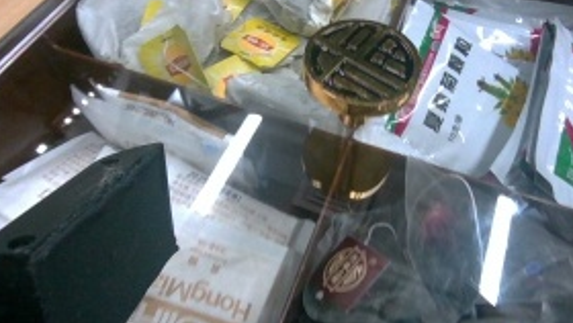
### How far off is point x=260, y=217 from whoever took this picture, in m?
Maybe 0.164 m.

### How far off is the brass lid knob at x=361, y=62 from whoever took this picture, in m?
Maybe 0.119 m.

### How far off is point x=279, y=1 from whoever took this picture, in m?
Maybe 0.202 m.

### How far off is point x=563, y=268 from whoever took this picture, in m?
Maybe 0.132 m.

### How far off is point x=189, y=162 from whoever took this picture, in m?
Maybe 0.165 m.

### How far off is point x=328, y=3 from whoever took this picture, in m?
Maybe 0.197 m.

